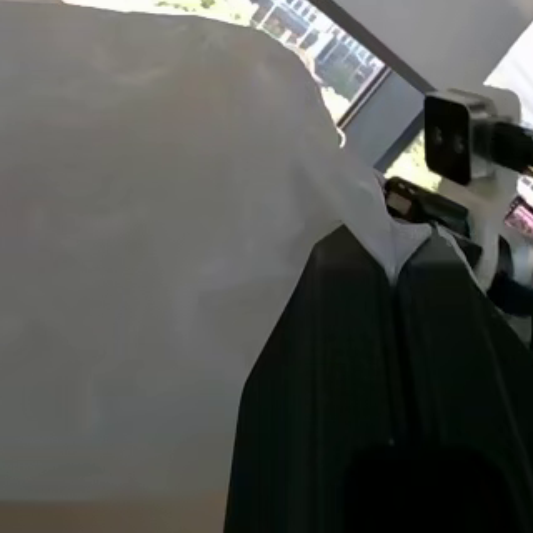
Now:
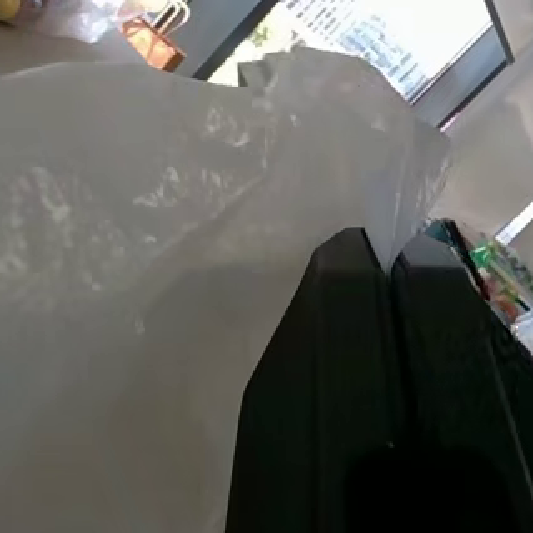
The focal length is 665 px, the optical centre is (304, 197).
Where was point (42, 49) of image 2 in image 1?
hidden
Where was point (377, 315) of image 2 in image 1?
on the gripper
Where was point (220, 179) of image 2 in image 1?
hidden
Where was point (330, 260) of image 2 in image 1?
on the gripper
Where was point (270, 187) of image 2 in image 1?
hidden
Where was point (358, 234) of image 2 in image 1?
on the gripper
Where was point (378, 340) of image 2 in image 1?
on the gripper
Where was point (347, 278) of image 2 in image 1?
on the gripper
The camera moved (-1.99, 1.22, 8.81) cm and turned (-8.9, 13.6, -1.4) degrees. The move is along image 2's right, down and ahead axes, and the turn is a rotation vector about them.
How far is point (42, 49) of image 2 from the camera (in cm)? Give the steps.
Same point in image 1: hidden, so can't triangulate
Estimated depth ≈ 56.0 cm
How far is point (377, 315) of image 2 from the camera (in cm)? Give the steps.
Same point in image 1: it moves with the camera, so can't triangulate
Estimated depth ≈ 7.2 cm
